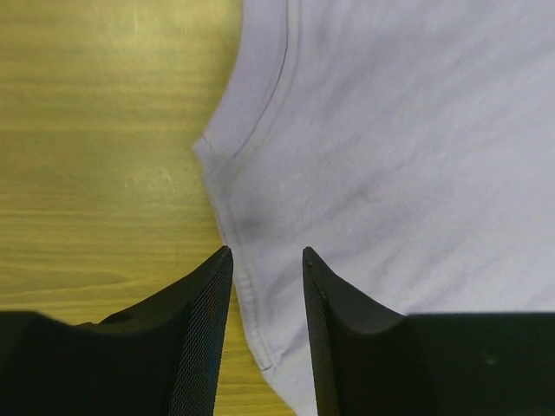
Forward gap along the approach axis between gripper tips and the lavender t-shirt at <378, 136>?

2.0 inches

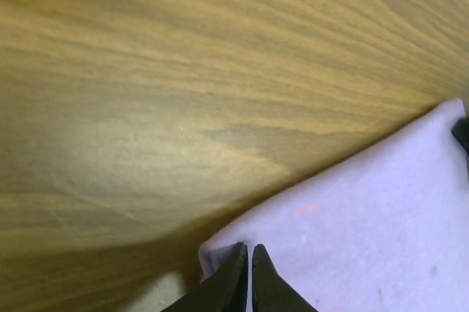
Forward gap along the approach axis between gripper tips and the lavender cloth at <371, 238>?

1.8 inches

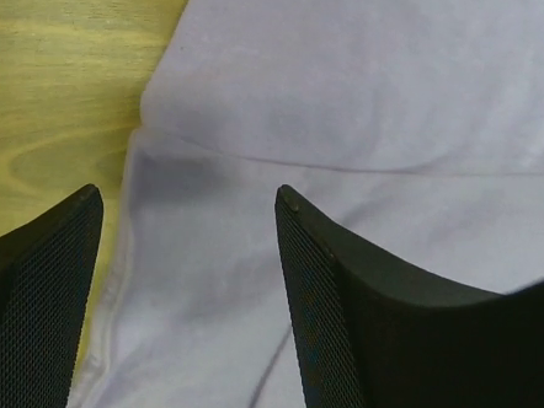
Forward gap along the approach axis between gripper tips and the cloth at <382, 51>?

2.3 inches

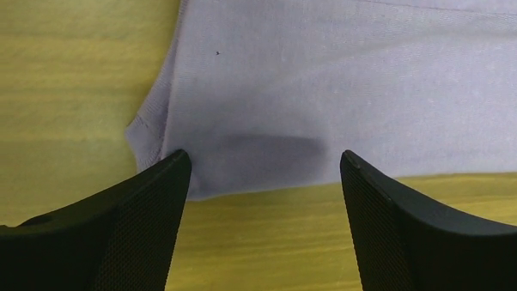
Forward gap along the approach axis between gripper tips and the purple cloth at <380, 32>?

1.8 inches

